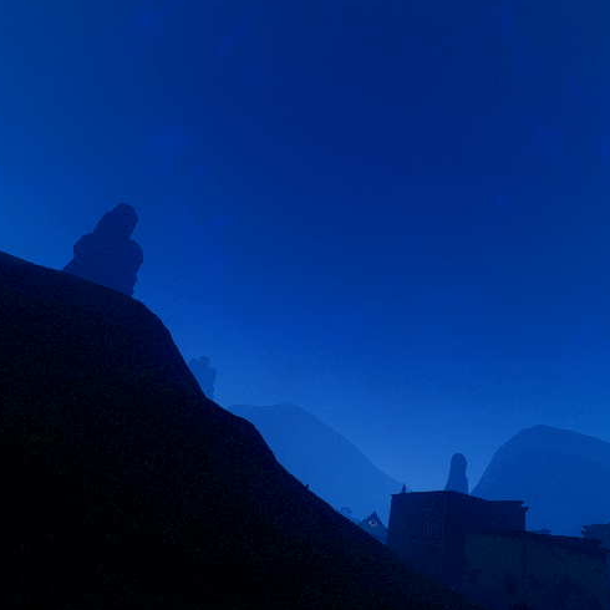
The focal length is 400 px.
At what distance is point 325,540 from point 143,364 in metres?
22.0

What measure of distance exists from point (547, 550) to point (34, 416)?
46121mm

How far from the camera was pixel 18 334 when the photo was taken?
2590 cm

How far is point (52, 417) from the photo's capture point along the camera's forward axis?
19.4m

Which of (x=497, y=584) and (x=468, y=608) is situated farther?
(x=497, y=584)

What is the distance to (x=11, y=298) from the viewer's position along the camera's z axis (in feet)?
101

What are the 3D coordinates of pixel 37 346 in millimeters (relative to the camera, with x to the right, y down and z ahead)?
(-16797, 2751, 25862)

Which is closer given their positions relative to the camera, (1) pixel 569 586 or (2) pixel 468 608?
(2) pixel 468 608

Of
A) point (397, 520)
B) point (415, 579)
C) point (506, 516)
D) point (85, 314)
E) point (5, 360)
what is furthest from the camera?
point (397, 520)

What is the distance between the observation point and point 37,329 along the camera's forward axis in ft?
91.0

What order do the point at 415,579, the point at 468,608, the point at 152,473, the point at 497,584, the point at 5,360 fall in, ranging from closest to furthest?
1. the point at 152,473
2. the point at 5,360
3. the point at 468,608
4. the point at 415,579
5. the point at 497,584

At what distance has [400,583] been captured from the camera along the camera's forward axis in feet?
97.6

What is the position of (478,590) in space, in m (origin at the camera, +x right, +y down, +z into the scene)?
(19.06, 31.39, 41.16)

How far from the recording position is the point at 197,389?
1745 inches

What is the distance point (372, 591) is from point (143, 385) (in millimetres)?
20626

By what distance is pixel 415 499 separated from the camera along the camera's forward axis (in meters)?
56.2

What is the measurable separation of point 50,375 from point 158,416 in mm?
6485

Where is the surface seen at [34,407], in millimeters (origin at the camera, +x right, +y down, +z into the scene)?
(-13093, 5072, 19723)

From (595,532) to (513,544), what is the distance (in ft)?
93.4

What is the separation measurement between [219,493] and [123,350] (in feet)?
65.5

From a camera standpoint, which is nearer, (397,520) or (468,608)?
(468,608)

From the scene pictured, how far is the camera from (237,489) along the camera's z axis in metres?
23.6

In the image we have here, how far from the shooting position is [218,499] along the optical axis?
1978 cm
